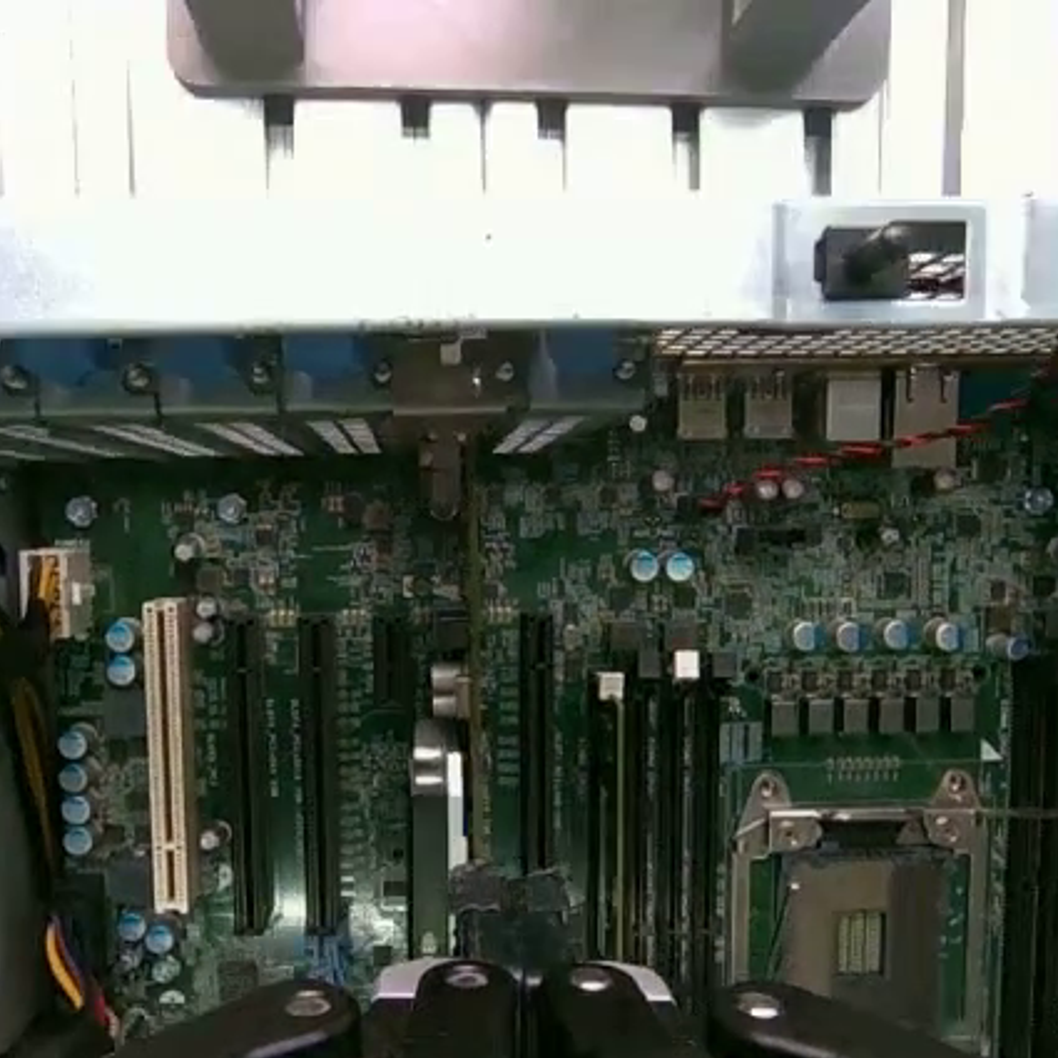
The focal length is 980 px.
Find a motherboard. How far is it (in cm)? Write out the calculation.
Pixel: (648, 690)
Opposite edges: (58, 694), (1014, 711)
Size in the image = √((1014 - 58)² + (711 - 694)²) = 956 px
Physical size ≈ 27.5 cm
Distance from the camera = focal length × physical size / size in the image = 980 × 27.5 / 956 = 28.2 cm
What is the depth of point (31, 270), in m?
0.121
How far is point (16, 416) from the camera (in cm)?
16.4
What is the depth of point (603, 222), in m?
0.123
